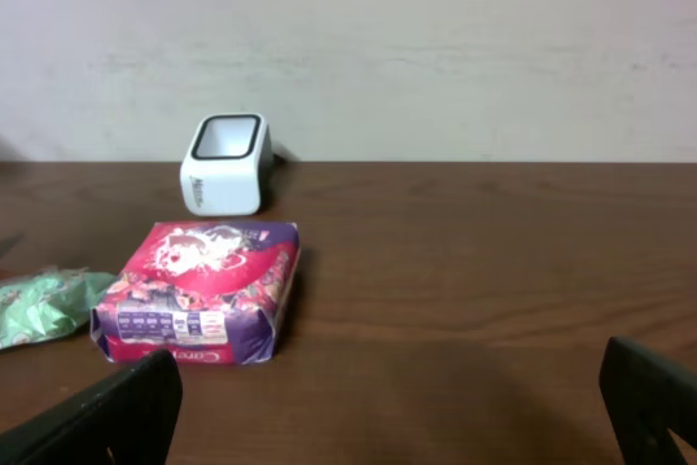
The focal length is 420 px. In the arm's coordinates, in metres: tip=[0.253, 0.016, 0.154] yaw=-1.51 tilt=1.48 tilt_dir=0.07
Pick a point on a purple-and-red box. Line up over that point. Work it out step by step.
Purple-and-red box: at (193, 302)
Where the gripper would land: below the picture
Gap right in the picture ~ -0.131 m
Gap up in the picture ~ 0.153 m
Picture right, in the arm's axes = (cos(yaw), sin(yaw)) = (cos(-1.51), sin(-1.51)) = (0.061, -0.998)
Picture up, in the arm's axes = (-sin(yaw), cos(yaw)) = (0.998, 0.061)
Move = gap right * picture right + gap up * picture up = -0.131 * (0.061, -0.998) + 0.153 * (0.998, 0.061) = (0.145, 0.140) m
New position = tip + move = (0.253, 0.016) + (0.145, 0.140) = (0.398, 0.156) m
Distance to move = sqrt(0.145**2 + 0.140**2) = 0.202 m
Already lined up (within 0.02 m)? 0.202 >= 0.02, so no
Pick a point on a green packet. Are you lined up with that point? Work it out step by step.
Green packet: at (29, 310)
Where the gripper would land: below the picture
Gap right in the picture ~ -0.264 m
Gap up in the picture ~ 0.167 m
Picture right, in the arm's axes = (cos(yaw), sin(yaw)) = (cos(-1.51), sin(-1.51)) = (0.061, -0.998)
Picture up, in the arm's axes = (-sin(yaw), cos(yaw)) = (0.998, 0.061)
Move = gap right * picture right + gap up * picture up = -0.264 * (0.061, -0.998) + 0.167 * (0.998, 0.061) = (0.151, 0.274) m
New position = tip + move = (0.253, 0.016) + (0.151, 0.274) = (0.404, 0.290) m
Distance to move = sqrt(0.151**2 + 0.274**2) = 0.313 m
Lined up (within 0.02 m)? 0.313 >= 0.02, so no
